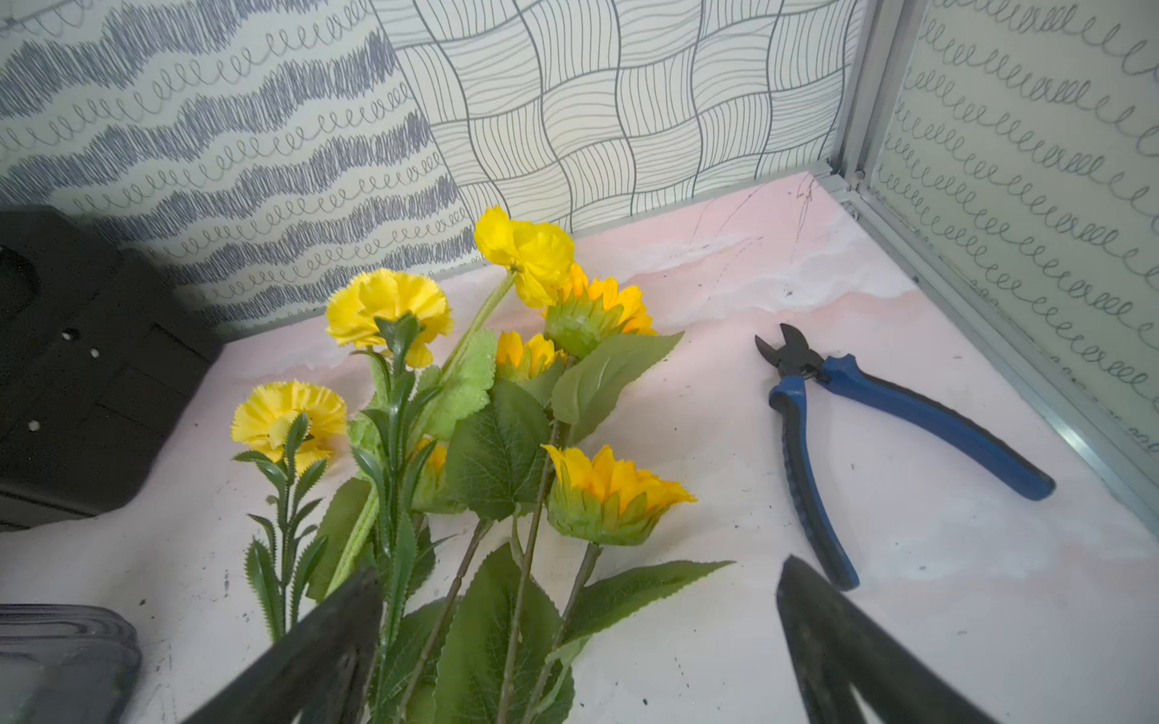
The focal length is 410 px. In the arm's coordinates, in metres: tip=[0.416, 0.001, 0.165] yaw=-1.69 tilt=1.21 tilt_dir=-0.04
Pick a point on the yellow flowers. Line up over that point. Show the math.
Yellow flowers: pixel (501, 388)
Where the gripper would land: (641, 672)
Error right in the picture ≈ -0.065 m
Error up in the picture ≈ 0.124 m
Picture right, in the arm's axes = (cos(yaw), sin(yaw)) = (cos(-1.69), sin(-1.69)) = (-0.119, -0.993)
Picture up, in the arm's axes = (-sin(yaw), cos(yaw)) = (0.993, -0.119)
Move = error right × picture right + error up × picture up = -0.065 × (-0.119, -0.993) + 0.124 × (0.993, -0.119) = (0.131, 0.050) m
Target = tip + move = (0.416, 0.001) + (0.131, 0.050) = (0.547, 0.051) m
Distance to move = √(0.131² + 0.050²) = 0.140 m
Lined up before the move (within 0.02 m)? 0.140 ≥ 0.02, so no
